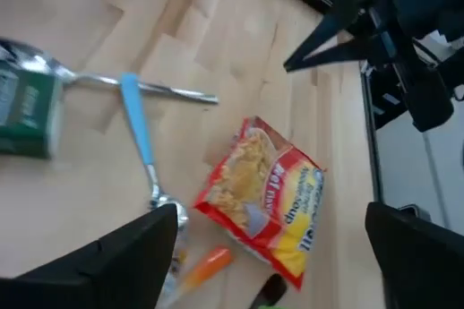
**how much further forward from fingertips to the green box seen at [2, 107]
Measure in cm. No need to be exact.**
9 centimeters

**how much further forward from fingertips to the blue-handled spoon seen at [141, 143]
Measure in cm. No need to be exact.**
14 centimeters

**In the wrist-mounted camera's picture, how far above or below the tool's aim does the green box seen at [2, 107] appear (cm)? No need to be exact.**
up 3 centimeters

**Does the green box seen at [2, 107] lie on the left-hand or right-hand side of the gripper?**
left

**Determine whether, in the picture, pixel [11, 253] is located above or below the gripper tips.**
below

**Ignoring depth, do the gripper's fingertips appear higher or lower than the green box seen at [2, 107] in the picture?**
lower

